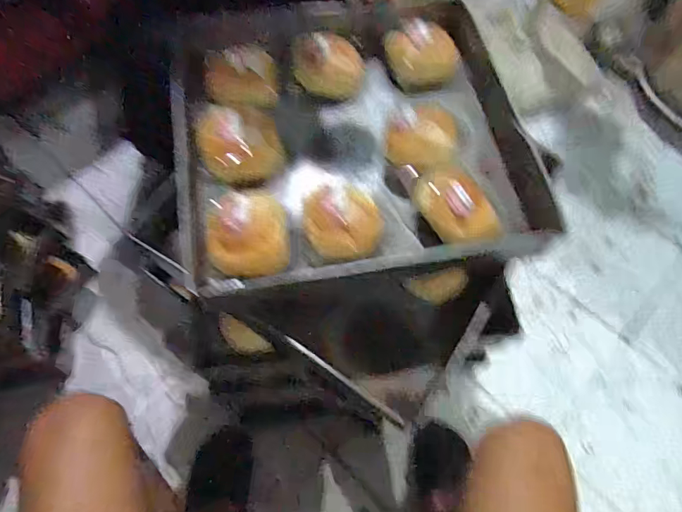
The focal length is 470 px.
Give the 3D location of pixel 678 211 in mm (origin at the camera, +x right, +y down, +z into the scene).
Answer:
(867, -115, 1218)

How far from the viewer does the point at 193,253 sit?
1.837ft

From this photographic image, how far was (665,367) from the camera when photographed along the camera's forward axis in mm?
1027

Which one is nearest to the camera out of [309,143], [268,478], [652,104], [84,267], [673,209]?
[309,143]

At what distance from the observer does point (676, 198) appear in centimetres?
123.3

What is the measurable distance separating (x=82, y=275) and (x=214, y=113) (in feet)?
2.241

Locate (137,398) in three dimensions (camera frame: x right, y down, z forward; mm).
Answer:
(-436, 303, 1012)

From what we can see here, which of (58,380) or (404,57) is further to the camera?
(58,380)

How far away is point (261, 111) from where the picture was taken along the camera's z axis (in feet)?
2.089

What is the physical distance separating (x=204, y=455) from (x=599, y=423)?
794 millimetres

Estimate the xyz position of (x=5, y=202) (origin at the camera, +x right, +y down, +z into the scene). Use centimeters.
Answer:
(-59.9, -9.5, 84.6)

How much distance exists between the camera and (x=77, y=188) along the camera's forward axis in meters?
1.236

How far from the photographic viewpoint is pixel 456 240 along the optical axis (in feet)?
1.753

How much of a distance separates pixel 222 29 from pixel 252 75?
8.3cm

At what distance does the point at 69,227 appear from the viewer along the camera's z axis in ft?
3.912

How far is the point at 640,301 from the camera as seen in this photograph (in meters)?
1.100

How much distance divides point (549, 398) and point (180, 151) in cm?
88.3

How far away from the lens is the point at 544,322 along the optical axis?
3.462ft

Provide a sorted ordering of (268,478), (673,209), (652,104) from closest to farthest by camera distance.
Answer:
1. (268,478)
2. (673,209)
3. (652,104)

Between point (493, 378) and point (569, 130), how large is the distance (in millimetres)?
875

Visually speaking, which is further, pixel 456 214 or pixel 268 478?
pixel 268 478

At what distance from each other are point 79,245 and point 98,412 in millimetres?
779

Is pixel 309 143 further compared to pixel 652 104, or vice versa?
pixel 652 104
